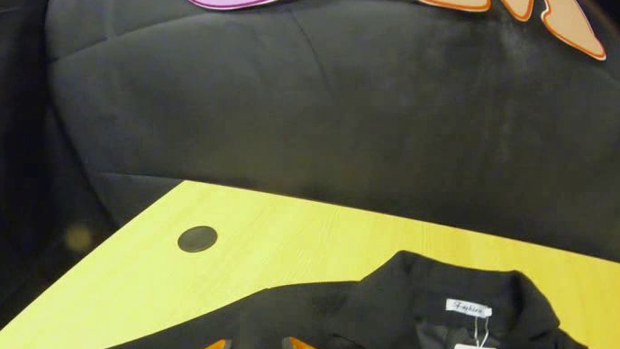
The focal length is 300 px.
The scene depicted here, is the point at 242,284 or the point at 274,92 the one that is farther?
the point at 274,92

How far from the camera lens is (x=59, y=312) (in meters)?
0.20

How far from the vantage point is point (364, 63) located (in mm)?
377

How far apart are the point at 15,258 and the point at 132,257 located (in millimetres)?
783

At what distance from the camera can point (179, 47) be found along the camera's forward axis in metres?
0.43

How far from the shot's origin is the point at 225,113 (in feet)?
1.54

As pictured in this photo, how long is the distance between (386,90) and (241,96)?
0.714 ft

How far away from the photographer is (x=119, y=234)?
34.2cm

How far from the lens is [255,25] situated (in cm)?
39.3

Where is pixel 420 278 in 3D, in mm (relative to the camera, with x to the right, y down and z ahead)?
(118, 111, 274)

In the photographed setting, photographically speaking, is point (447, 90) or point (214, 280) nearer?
point (214, 280)

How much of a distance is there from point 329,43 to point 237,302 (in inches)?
14.84

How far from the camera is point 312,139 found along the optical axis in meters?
0.45

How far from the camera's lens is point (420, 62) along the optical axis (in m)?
0.35

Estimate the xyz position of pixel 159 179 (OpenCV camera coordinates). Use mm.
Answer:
(-313, -1, 575)

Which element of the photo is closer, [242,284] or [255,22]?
[242,284]

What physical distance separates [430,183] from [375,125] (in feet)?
0.39

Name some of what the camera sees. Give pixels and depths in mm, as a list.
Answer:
- yellow table (308,250): 328 mm
